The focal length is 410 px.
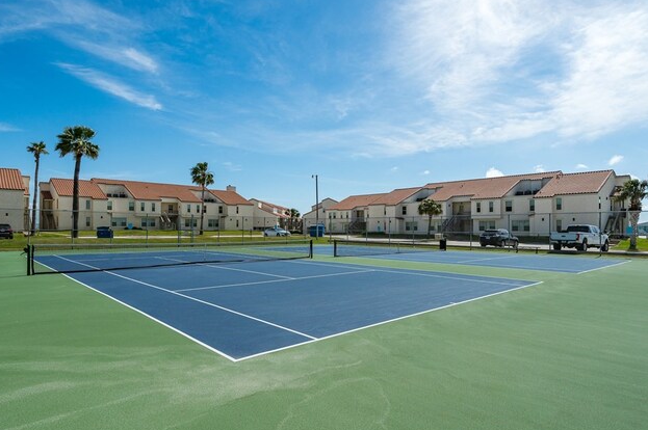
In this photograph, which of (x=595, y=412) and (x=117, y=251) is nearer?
(x=595, y=412)

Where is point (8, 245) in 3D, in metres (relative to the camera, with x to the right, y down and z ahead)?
(-21.58, 2.11, 28.18)

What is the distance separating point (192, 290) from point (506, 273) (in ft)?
37.9

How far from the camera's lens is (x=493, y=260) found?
22.6 m

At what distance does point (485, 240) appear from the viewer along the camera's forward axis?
34844mm

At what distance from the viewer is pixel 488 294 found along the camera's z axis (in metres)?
10.7

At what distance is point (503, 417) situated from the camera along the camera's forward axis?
3.78 m

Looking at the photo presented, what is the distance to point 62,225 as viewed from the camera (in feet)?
192

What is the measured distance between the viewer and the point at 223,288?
1181 cm

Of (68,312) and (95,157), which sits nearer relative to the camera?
(68,312)

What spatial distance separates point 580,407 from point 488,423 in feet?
3.59

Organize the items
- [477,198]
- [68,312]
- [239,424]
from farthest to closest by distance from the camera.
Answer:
[477,198], [68,312], [239,424]

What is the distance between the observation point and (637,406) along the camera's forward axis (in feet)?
13.2

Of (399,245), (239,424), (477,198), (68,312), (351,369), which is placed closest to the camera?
(239,424)

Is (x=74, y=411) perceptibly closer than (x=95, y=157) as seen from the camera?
Yes

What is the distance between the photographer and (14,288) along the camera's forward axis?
1163cm

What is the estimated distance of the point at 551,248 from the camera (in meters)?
35.5

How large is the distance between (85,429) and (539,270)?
17.4 meters

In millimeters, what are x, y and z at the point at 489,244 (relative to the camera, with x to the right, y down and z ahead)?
(14051, 2528, 34873)

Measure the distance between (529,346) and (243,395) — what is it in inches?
168

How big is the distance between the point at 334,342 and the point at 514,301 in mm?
5592

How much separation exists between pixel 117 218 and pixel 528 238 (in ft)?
199

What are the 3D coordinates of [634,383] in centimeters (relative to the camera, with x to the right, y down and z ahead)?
(351, 191, 462)
